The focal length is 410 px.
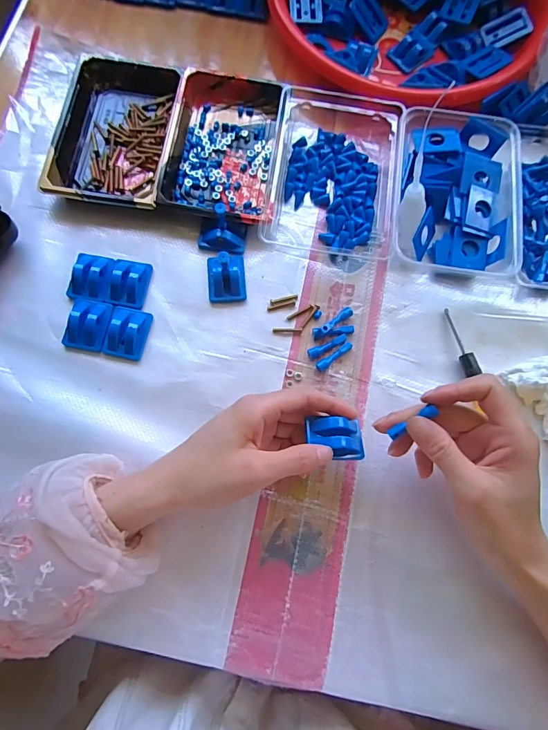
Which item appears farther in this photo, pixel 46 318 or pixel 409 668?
pixel 46 318

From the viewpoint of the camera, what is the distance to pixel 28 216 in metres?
0.39

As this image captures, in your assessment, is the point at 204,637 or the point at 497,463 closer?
the point at 497,463

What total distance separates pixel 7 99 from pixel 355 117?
36.5 cm

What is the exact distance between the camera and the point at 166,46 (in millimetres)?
470

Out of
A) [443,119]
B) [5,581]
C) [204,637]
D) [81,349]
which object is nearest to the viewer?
[5,581]

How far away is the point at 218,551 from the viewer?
0.32 m

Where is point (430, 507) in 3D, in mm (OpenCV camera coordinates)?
(128, 117, 334)

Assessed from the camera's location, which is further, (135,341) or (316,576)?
(135,341)

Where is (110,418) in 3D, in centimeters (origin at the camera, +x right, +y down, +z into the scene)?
(-13.8, 4.5, 34.4)

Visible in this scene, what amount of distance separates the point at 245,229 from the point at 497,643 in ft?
1.31

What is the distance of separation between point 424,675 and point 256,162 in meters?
0.47

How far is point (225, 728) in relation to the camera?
0.35 metres

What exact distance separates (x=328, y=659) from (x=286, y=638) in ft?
0.11

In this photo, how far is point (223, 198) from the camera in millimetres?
399

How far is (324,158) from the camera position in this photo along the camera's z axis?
1.347 ft

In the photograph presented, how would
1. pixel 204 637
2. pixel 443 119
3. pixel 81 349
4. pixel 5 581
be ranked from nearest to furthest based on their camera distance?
pixel 5 581 → pixel 204 637 → pixel 81 349 → pixel 443 119

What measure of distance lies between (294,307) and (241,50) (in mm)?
323

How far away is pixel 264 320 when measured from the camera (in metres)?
0.37

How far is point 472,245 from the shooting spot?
385mm

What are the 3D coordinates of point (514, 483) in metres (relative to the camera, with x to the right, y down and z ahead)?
(0.153, 0.075, 0.260)

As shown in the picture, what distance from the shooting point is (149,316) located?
0.37 metres

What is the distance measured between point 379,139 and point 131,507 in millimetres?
417
